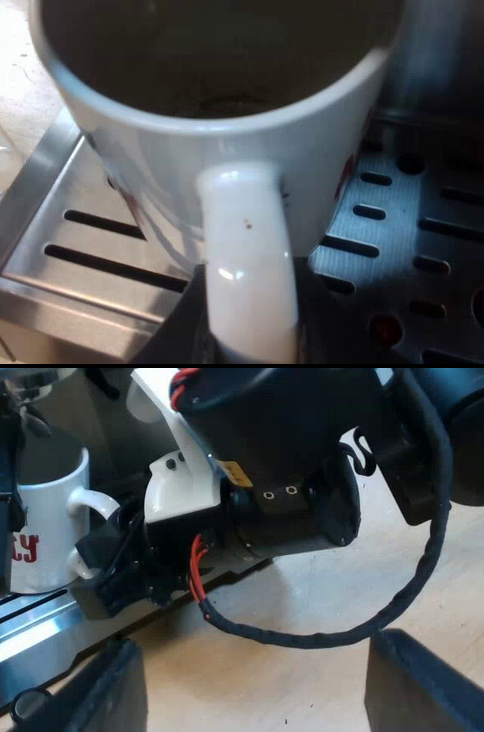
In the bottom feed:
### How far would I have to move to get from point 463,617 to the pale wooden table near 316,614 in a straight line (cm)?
14.3

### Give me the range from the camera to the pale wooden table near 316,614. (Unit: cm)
46.8

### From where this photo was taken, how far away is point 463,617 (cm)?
48.9

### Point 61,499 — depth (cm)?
33.1

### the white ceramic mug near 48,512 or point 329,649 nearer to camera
white ceramic mug near 48,512

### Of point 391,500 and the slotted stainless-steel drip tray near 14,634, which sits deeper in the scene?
point 391,500

